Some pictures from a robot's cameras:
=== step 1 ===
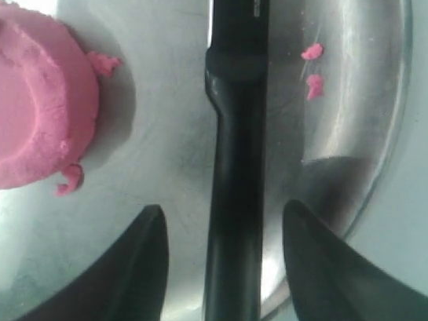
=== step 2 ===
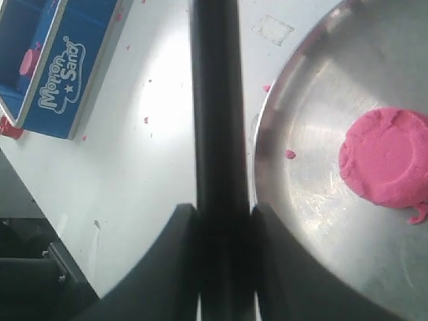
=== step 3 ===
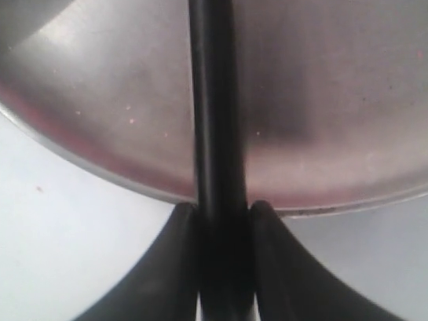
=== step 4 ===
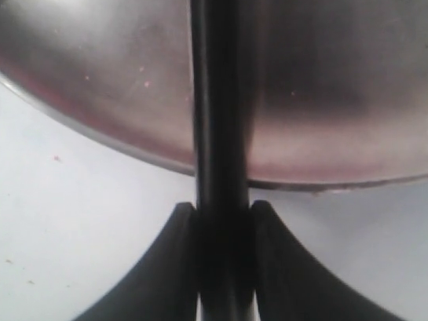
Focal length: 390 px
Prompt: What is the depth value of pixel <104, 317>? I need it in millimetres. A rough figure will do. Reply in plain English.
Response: Pixel <104, 317> sits about 69 millimeters away.

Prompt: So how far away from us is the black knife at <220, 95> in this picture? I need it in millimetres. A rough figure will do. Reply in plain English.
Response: The depth is 96 millimeters.

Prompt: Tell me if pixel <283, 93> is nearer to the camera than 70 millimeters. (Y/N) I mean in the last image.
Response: N

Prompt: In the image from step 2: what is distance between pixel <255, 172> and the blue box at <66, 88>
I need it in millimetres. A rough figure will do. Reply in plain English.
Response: Approximately 470 millimeters.

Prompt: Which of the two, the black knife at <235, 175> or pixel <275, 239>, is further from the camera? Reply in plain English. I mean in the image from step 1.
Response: Pixel <275, 239>.

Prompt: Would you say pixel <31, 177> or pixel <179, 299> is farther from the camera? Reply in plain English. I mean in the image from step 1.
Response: That would be pixel <179, 299>.

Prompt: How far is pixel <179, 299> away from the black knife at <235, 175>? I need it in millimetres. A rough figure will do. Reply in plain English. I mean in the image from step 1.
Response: About 69 millimeters apart.

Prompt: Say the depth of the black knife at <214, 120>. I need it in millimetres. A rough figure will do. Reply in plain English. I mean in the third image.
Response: Estimated at 112 millimeters.

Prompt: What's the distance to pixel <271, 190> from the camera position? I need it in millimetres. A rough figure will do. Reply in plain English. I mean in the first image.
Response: 149 millimeters or so.

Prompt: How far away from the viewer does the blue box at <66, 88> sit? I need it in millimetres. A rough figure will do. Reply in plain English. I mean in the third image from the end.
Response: Maybe 684 millimeters.

